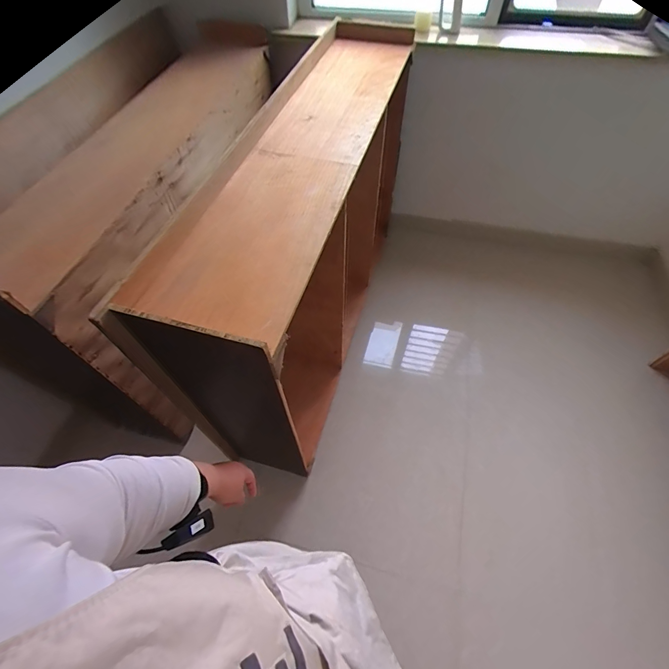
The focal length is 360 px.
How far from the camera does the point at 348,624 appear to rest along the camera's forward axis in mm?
416

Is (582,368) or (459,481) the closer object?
(459,481)

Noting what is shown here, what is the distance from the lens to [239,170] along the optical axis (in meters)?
0.918

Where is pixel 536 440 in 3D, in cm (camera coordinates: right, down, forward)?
(123.1, 64.7, 218.0)

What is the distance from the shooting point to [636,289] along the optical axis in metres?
1.774

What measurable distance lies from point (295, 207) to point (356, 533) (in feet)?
3.661

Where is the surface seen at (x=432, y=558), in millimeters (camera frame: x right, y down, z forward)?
(338, 772, 1234)

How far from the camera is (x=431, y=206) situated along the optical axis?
6.562ft

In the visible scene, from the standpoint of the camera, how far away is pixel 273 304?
26.97 inches

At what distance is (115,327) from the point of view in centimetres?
61.8

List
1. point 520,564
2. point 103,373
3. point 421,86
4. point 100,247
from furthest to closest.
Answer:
point 421,86
point 520,564
point 103,373
point 100,247

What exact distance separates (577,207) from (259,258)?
1.836 meters

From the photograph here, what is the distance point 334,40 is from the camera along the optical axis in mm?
1274

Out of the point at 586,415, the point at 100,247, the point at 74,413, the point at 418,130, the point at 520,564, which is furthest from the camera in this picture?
the point at 586,415

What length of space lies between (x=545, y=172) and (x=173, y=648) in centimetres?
223.4

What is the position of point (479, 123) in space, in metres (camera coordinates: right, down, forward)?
(0.689, -1.004, 1.707)

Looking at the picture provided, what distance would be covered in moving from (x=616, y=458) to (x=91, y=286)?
7.708 ft

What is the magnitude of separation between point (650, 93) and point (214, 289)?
1.962 metres

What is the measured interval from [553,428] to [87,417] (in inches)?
90.73

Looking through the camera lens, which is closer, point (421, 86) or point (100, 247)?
point (100, 247)

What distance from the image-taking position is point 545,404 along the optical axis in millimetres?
2153

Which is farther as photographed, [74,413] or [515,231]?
[515,231]

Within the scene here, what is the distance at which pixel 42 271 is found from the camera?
90.1 cm
